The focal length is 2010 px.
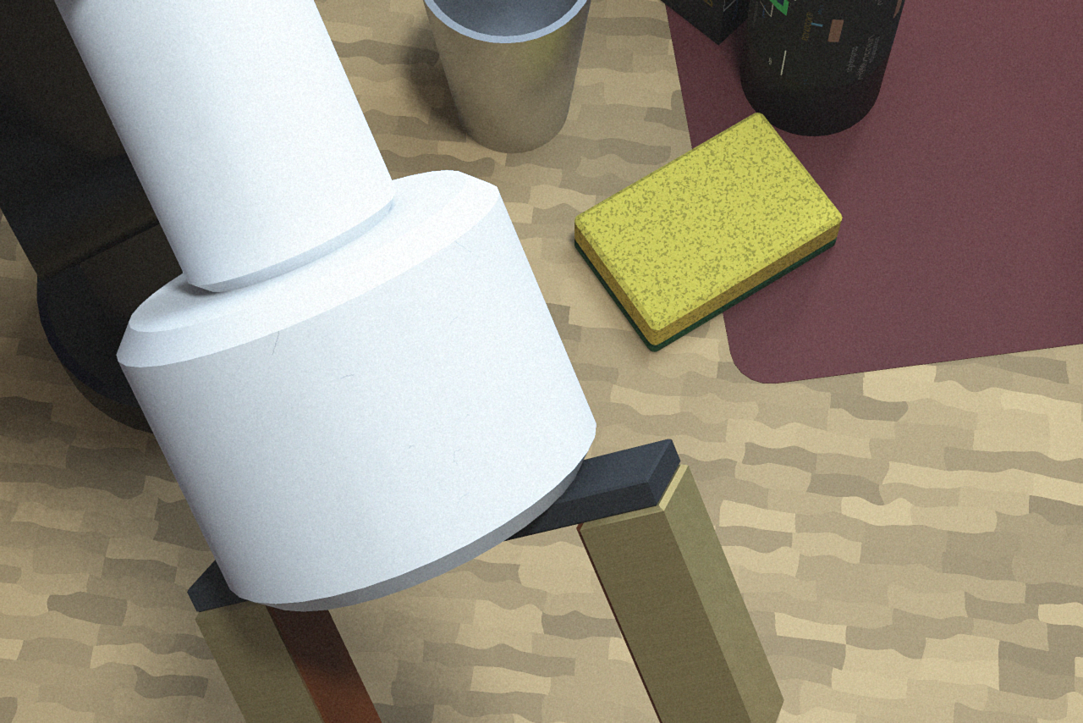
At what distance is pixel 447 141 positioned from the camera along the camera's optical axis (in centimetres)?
84.4

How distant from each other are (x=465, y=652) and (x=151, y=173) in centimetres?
40.4

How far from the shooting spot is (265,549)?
0.39m

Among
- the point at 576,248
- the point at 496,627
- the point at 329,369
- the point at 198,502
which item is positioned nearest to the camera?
the point at 329,369

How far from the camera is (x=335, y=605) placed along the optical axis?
0.39 metres

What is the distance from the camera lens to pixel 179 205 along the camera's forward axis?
0.38m

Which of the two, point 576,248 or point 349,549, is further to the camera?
point 576,248

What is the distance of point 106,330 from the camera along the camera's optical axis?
0.77 m

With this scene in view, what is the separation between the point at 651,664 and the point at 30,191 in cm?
30.2

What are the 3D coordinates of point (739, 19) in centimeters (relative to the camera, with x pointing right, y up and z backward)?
(8.5, 14.6, -85.8)

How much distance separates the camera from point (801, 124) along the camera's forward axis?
834 millimetres

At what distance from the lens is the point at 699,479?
0.78 metres

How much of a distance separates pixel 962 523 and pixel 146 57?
0.48 m

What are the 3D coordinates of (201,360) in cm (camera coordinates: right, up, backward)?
(-6.3, 0.0, -37.1)

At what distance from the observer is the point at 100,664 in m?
0.76

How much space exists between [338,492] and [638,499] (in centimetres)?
5.9

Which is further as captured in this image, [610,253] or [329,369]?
[610,253]
